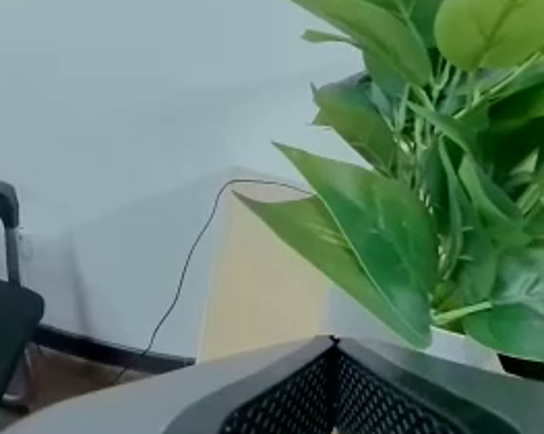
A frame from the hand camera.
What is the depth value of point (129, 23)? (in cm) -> 62.0 cm from the camera.
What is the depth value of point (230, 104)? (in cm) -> 70.6 cm from the camera.
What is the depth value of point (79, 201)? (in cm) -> 74.5 cm from the camera.
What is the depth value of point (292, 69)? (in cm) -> 69.0 cm from the camera.
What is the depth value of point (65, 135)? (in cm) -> 69.0 cm from the camera.
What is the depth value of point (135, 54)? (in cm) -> 64.6 cm from the camera.
